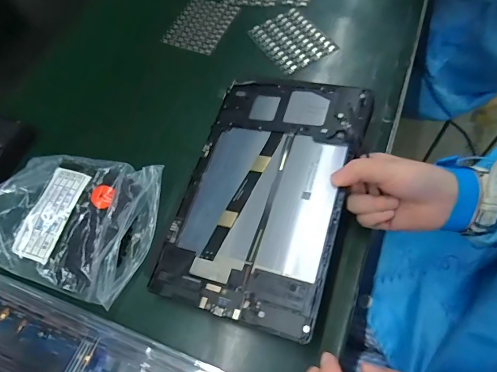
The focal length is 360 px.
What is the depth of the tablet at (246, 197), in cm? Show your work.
Opposite edges: (304, 82), (227, 318)
True size ≈ 23.2 cm
Size in the image = √((304 − 227)² + (318 − 82)²) = 248 px
Depth = focal length × true size ÷ size in the image = 360 × 23.2 ÷ 248 = 33.7 cm
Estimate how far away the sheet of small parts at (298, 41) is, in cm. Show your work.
Opposite edges: (248, 32), (338, 49)
True size ≈ 12.5 cm
Size in the image = √((338 − 248)² + (49 − 32)²) = 92 px
Depth = focal length × true size ÷ size in the image = 360 × 12.5 ÷ 92 = 48.9 cm
